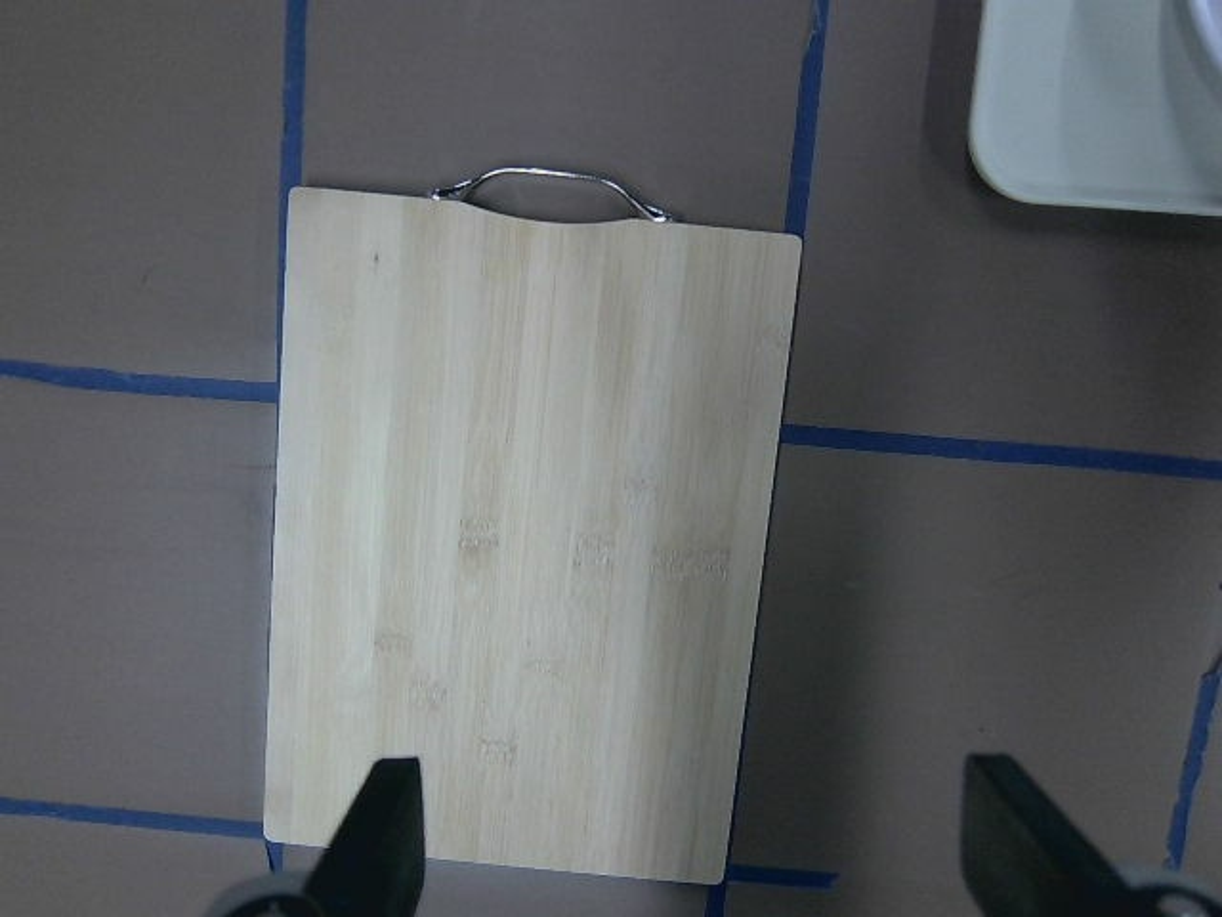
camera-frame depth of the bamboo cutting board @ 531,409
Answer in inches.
Roughly 17.0 inches.

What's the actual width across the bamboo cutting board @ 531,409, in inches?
Roughly 9.6 inches.

